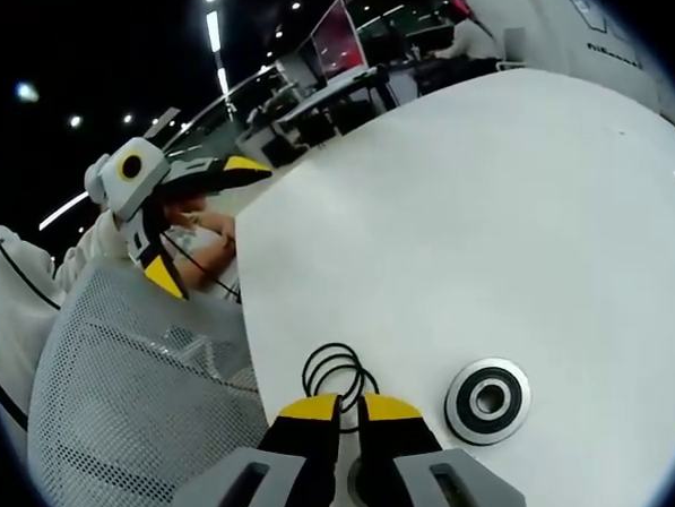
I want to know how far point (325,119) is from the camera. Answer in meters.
3.040
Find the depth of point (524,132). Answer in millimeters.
216
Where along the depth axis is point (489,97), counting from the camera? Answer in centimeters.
34.6
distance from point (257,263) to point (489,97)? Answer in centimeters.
53.8
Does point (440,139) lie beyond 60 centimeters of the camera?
no
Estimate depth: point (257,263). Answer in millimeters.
289
